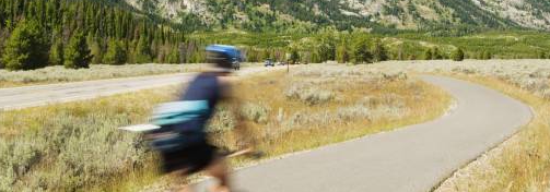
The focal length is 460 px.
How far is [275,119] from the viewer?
19.2 meters

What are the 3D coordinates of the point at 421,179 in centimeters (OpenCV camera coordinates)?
(291, 166, 924)

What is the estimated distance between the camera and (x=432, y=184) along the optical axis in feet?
29.0

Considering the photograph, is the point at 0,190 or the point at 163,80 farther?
the point at 163,80

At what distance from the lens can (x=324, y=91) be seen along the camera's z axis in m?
29.4

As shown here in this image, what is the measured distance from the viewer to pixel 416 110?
22.2m

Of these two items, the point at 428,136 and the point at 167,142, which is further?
the point at 428,136

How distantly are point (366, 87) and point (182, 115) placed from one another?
31784 millimetres

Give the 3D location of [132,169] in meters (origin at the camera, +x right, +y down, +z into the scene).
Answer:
(-3.15, 1.62, 10.09)

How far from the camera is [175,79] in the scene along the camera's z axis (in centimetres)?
4021

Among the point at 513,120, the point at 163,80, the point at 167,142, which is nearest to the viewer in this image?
the point at 167,142

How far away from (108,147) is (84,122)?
346 cm

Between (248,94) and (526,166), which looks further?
(248,94)

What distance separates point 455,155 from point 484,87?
27.6 meters

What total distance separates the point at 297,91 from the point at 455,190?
1962cm

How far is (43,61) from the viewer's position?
76961mm

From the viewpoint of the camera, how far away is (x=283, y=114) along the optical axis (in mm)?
20990

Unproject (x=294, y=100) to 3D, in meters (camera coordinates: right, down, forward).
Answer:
(1.08, 0.26, 25.79)

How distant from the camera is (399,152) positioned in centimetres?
1194

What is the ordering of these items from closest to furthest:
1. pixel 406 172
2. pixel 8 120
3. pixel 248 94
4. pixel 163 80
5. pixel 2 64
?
pixel 406 172 < pixel 8 120 < pixel 248 94 < pixel 163 80 < pixel 2 64

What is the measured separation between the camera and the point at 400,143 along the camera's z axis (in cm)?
1319

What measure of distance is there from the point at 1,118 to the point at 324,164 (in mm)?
10290

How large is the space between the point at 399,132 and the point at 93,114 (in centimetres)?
1060
